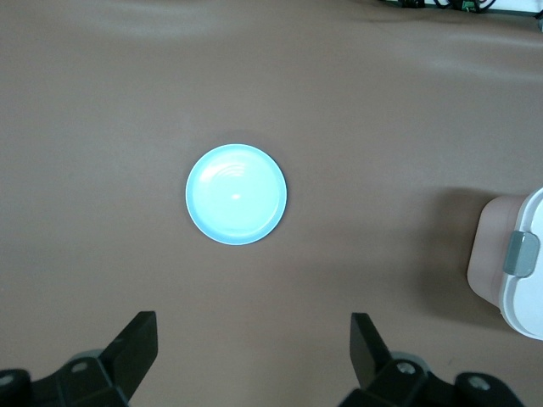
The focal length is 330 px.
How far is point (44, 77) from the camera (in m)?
0.610
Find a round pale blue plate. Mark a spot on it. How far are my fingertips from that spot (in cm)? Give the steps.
Where the fingertips would meet: at (253, 331), depth ~ 16.4 cm
Round pale blue plate: at (236, 186), depth ~ 61.3 cm
Forward = object depth - fingertip depth = 61.3 - 16.4 = 44.9 cm
Right of the fingertips ~ -6.0 cm
Down from the fingertips ~ -10.0 cm
Total distance = sqrt(forward**2 + right**2 + down**2) = sqrt(44.9**2 + (-6.0)**2 + (-10.0)**2) = 46.4 cm
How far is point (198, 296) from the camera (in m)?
0.629
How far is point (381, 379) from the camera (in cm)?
10.0
